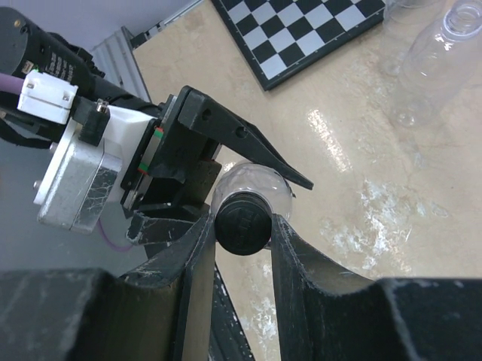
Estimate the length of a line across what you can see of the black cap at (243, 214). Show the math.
Actual span ~ 3.1 cm
Edge pixels: (243, 192), (243, 255)
Span in the image = 255 - 192 = 63 px
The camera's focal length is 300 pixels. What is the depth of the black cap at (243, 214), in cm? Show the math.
Distance = focal length * actual span / span in the image = 300 * 3.1 / 63 = 14.8 cm
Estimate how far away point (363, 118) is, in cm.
45.6
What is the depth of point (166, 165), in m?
0.19
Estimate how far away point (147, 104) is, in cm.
22.3
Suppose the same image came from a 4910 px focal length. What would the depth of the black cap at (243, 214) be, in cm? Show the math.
Distance = focal length * actual span / span in the image = 4910 * 3.1 / 63 = 241.6 cm
